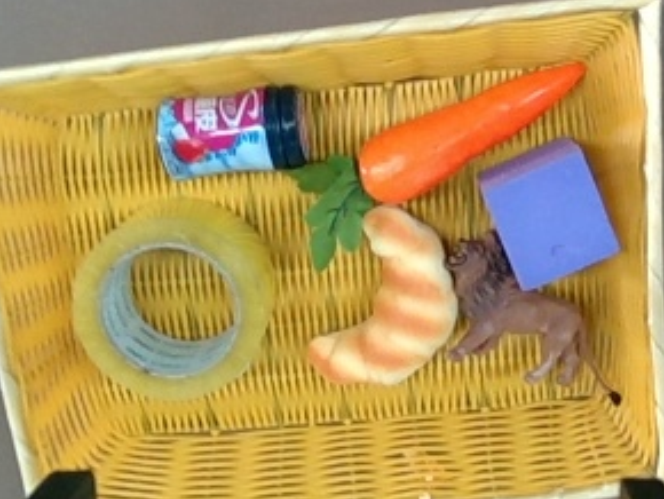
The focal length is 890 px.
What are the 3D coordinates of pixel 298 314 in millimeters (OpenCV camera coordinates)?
(-20, 41, 575)

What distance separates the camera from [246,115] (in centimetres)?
49.2

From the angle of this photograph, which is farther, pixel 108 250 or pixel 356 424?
pixel 356 424

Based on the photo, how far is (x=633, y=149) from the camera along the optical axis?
0.466 meters

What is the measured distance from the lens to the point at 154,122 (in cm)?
54.5

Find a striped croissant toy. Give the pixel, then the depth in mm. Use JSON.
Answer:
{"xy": [385, 303], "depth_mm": 538}

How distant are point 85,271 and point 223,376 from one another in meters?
0.099

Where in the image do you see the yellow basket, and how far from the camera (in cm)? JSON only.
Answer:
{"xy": [305, 46], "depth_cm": 46.3}

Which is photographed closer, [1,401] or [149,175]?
[149,175]

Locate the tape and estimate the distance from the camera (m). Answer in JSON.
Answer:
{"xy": [172, 298], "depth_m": 0.581}

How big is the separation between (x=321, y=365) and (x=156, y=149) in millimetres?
167

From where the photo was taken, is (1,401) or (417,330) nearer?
(417,330)

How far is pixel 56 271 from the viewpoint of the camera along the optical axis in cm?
57.3

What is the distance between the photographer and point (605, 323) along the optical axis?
0.536 m

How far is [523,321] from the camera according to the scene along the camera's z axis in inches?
20.60

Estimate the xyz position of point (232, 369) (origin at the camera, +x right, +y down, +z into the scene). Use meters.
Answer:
(-0.057, 0.069, 0.535)

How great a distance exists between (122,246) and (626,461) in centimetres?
31.8

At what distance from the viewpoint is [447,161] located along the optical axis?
0.498 meters

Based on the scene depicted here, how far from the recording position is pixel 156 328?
587 millimetres

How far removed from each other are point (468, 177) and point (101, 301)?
0.744 ft
